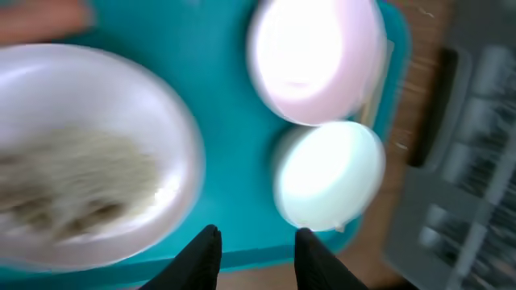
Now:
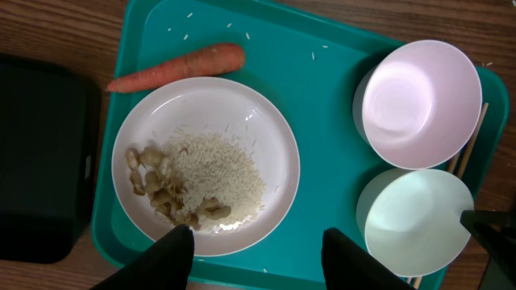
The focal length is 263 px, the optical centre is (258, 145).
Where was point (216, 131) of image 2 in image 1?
[82, 117]
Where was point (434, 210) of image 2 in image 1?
[349, 160]
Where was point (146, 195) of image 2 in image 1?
[5, 212]
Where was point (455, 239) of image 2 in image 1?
[368, 185]
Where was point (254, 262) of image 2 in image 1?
[173, 249]
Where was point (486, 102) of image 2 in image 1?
[391, 41]
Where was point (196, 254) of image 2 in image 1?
[97, 262]
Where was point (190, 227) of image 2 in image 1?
[82, 234]
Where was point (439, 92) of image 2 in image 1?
[342, 35]
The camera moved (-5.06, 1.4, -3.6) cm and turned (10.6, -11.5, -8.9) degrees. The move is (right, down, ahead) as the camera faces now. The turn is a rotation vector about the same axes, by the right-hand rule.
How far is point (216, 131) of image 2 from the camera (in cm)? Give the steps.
In image 1: (82, 117)
Lens distortion: small
Corrected for the turn = (82, 117) rotated by (-10.6, 11.5, 8.9) degrees = (153, 146)
Parallax in x = 153 - 216 = -63 px
Pixels from centre = 153 - 258 = -105 px
Depth = (focal length * move right - pixels from centre * move ahead) / parallax = (263 * (-5.06) - (-105) * (-3.6)) / (-63) = (-1330.78 - 378) / (-63) = -1708.78 / (-63) = 27.1 cm
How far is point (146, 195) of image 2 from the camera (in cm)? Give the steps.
In image 1: (5, 212)
Lens distortion: small
Corrected for the turn = (5, 212) rotated by (-10.6, 11.5, 8.9) degrees = (73, 219)
Parallax in x = 73 - 146 = -73 px
Pixels from centre = 73 - 258 = -185 px
Depth = (focal length * move right - pixels from centre * move ahead) / parallax = (263 * (-5.06) - (-185) * (-3.6)) / (-73) = (-1330.78 - 666) / (-73) = -1996.78 / (-73) = 27.4 cm
